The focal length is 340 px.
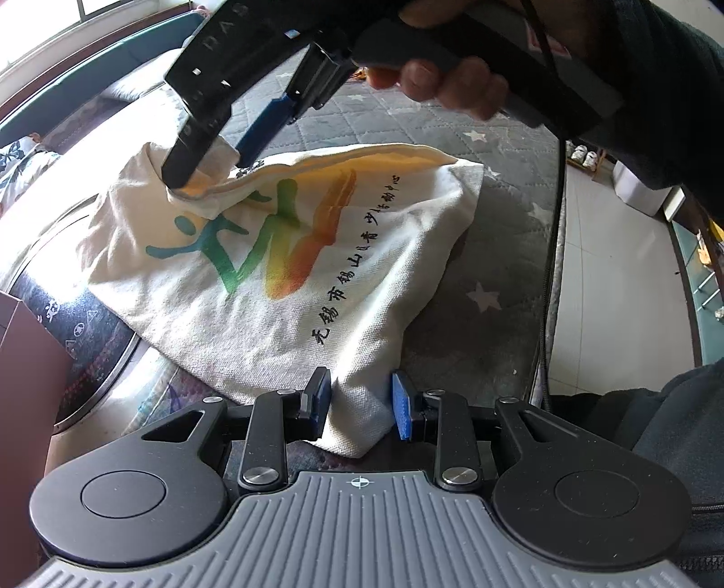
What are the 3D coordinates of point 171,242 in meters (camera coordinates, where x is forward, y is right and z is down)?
(0.192, -0.122, -0.035)

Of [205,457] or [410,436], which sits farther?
[410,436]

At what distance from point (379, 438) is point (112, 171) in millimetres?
412

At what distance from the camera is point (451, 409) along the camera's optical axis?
0.09m

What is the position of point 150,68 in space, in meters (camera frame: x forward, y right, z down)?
(1.303, -1.193, -1.290)

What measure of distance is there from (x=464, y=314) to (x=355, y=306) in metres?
0.07

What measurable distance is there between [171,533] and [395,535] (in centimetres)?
3.7

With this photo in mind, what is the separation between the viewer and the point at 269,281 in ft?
0.60

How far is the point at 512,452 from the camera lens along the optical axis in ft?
0.23

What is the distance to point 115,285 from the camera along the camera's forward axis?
0.602 ft

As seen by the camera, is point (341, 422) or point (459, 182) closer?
point (341, 422)

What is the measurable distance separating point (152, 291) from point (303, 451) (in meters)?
0.13

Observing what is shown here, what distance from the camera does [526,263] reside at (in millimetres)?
220

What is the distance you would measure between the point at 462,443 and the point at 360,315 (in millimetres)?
103

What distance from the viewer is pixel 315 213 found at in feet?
0.67

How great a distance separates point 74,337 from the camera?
0.617 feet

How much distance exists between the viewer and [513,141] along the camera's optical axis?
1.045ft

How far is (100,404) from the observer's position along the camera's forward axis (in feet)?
0.53

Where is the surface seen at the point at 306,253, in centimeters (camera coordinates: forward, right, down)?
(19.2, -3.1, -2.5)

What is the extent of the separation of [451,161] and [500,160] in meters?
0.10

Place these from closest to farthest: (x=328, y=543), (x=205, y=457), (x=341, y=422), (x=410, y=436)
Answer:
(x=328, y=543), (x=205, y=457), (x=410, y=436), (x=341, y=422)

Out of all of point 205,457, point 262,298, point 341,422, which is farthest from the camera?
point 262,298

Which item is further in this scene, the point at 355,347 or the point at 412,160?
the point at 412,160
